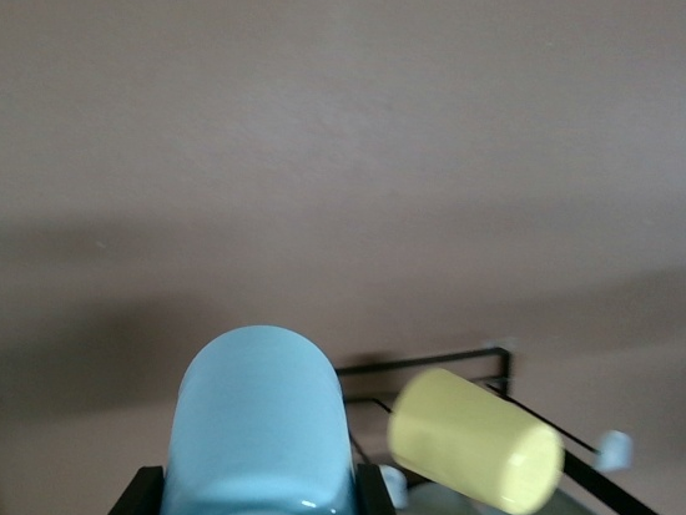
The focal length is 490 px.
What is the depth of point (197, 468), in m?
0.126
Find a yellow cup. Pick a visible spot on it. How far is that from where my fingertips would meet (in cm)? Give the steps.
Where the fingertips would meet: at (260, 486), depth: about 16.4 cm
Yellow cup: at (474, 438), depth: about 28.4 cm
Ahead = object depth - fingertip depth = 28.4 - 16.4 = 12.0 cm
Right of the fingertips: about 11.9 cm
Down from the fingertips: about 1.7 cm
Total distance = sqrt(ahead^2 + right^2 + down^2) = sqrt(12.0^2 + 11.9^2 + 1.7^2) = 17.0 cm
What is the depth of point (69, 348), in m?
0.360
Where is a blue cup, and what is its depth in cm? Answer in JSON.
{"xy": [256, 453], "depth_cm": 12.5}
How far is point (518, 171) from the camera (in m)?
0.412
